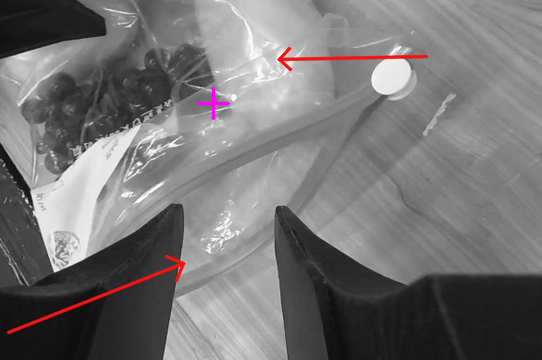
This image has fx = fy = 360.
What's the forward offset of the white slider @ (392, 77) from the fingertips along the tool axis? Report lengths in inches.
1.6 in
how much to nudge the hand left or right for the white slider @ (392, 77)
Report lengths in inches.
Right by 2.7 in
